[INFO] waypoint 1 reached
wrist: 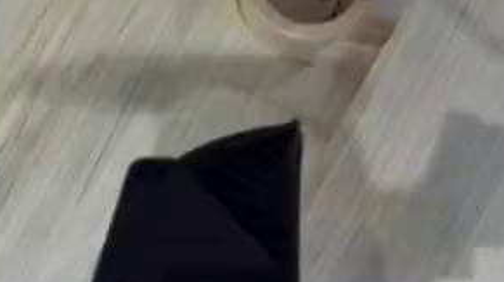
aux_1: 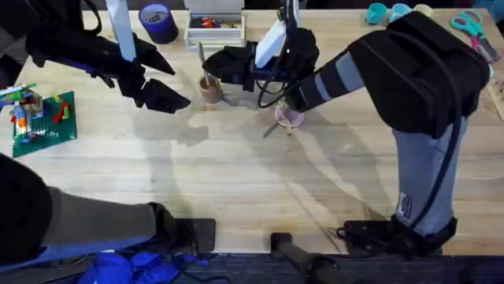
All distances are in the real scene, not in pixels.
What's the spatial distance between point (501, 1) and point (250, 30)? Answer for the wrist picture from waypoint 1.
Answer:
13.8 cm.
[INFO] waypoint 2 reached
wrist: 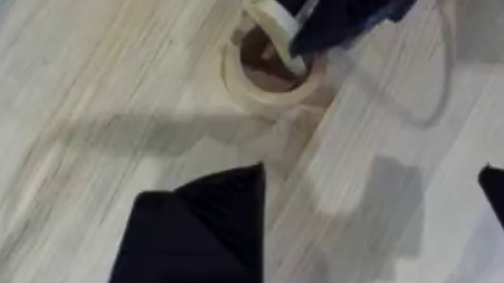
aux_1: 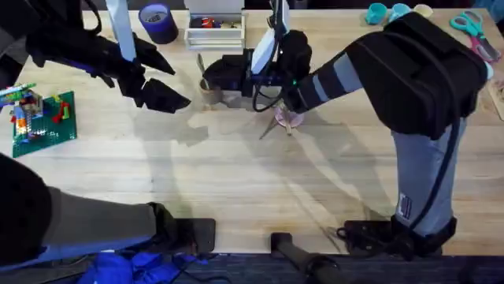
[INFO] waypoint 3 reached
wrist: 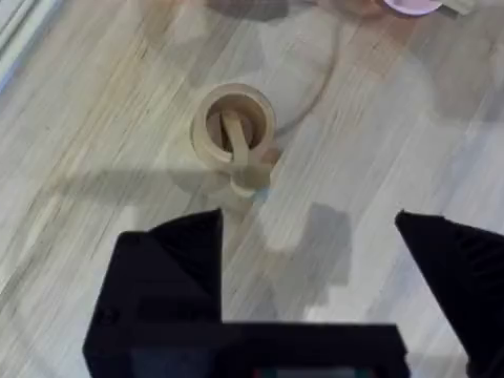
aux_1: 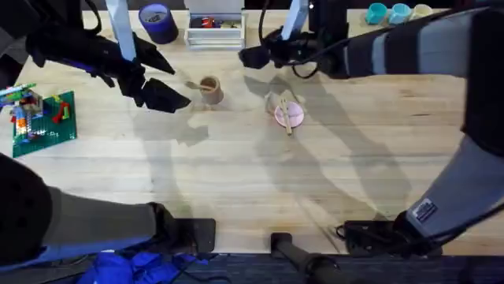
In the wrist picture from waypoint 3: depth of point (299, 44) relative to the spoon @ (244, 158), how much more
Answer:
7.2 cm.
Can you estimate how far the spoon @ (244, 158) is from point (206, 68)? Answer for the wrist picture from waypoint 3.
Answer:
10.6 cm.
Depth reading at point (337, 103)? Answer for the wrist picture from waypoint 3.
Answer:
35.1 cm.
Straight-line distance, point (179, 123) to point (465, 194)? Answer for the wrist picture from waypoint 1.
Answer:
15.5 cm.
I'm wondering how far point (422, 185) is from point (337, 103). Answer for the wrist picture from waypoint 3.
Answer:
10.8 cm.
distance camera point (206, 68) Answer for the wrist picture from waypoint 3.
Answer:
33.2 cm.
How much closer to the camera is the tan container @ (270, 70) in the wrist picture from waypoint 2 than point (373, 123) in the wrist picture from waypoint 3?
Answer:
5.3 cm.
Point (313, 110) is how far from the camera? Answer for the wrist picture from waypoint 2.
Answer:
33.2 cm.
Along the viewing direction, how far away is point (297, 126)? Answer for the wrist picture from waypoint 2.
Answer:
33.1 cm.
